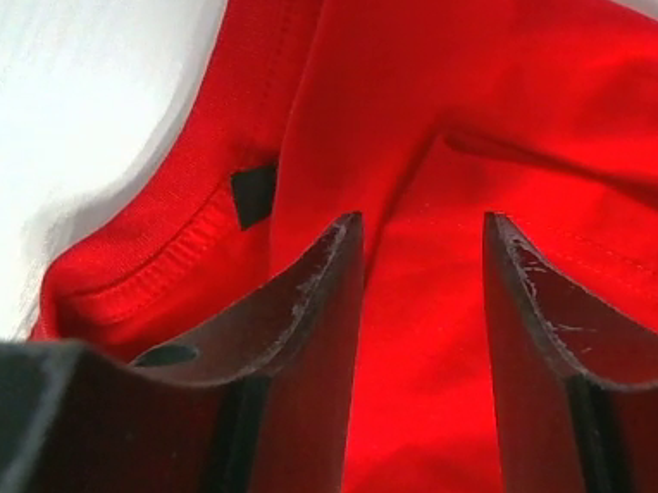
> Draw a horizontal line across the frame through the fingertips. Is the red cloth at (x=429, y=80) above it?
yes
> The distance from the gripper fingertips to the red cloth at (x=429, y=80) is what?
roughly 1.3 inches
